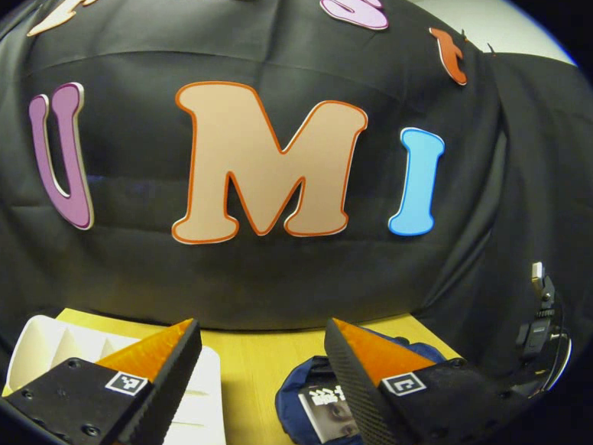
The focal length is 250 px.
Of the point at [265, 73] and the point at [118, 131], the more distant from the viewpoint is the point at [265, 73].
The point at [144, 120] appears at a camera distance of 0.310 meters.
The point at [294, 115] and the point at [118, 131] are 0.306 meters apart.
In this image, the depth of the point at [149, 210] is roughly 0.363 meters.
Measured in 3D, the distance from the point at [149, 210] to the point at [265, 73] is 0.340 meters.
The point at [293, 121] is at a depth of 0.385 meters.
